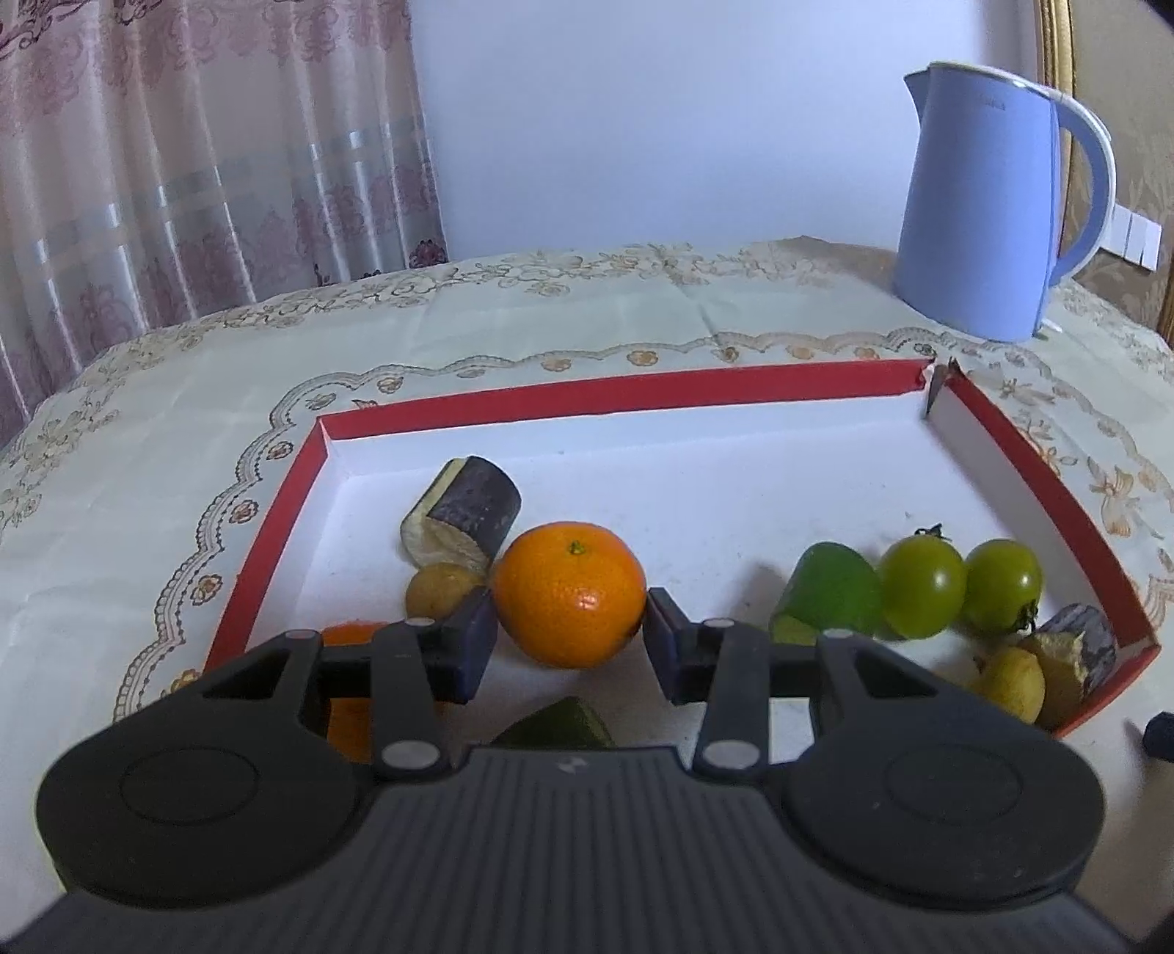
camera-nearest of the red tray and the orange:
orange
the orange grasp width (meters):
0.039
